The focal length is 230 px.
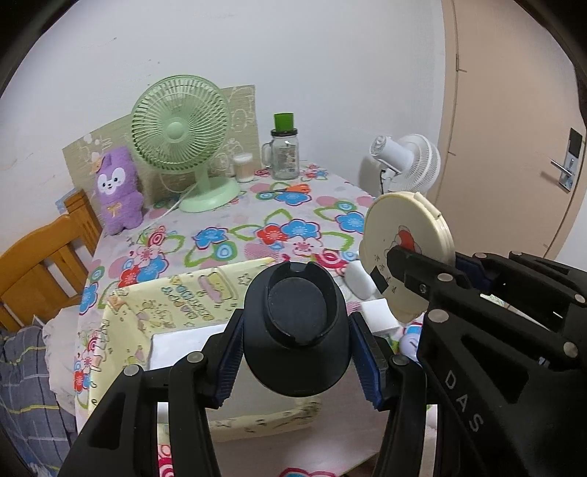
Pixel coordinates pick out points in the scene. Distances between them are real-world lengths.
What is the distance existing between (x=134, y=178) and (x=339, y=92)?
2.333ft

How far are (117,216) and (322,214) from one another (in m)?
0.502

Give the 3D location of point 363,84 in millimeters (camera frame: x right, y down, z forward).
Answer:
(256, -654, 643)

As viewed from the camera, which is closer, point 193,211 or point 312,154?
point 193,211

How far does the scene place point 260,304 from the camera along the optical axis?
0.107 m

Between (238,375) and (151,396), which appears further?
(238,375)

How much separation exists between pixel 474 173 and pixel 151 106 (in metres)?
1.352

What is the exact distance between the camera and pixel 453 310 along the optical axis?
0.066 m

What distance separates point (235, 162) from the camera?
578mm

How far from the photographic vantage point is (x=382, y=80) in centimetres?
65.7

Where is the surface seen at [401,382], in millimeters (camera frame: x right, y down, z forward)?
(35, 42, 60)

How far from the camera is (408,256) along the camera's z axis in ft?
0.345

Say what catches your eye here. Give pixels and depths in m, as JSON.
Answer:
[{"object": "yellow fabric box", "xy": [176, 305], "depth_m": 0.220}, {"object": "table", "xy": [235, 217], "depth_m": 0.470}, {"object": "black round holder", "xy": [295, 330], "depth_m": 0.099}]

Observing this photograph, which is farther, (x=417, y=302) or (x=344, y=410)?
(x=344, y=410)

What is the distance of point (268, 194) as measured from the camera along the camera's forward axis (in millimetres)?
541

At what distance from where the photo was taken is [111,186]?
40.0cm

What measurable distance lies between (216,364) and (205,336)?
8.13 inches

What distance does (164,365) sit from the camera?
0.219 meters
